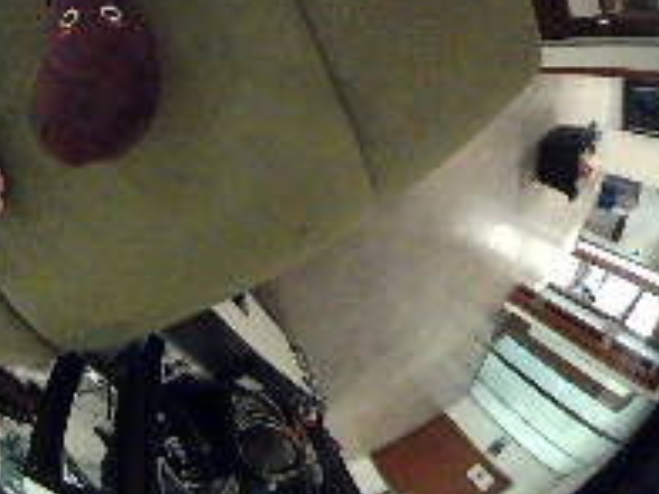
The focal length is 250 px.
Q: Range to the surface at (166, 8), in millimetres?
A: Maybe 116 millimetres.
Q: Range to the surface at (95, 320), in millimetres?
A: Maybe 259 millimetres.
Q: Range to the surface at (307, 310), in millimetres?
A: Maybe 1116 millimetres.
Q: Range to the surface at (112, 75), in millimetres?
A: Maybe 85 millimetres.
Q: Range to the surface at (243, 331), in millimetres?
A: Maybe 568 millimetres.
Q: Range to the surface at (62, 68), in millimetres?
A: Maybe 62 millimetres.
